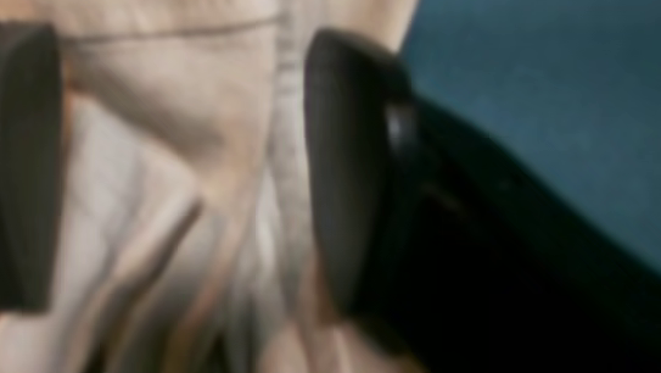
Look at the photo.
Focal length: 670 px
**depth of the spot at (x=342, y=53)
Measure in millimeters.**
The depth is 90 millimeters.

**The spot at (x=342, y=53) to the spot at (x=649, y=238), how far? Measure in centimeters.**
Close to 4.7 centimeters.

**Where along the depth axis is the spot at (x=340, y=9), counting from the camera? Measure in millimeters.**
The camera is 97 millimeters from the spot at (x=340, y=9).

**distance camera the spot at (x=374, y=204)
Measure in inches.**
Close to 3.3 inches.

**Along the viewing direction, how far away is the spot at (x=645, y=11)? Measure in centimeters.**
Its depth is about 9.3 centimeters.

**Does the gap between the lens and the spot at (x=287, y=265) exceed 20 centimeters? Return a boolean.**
False

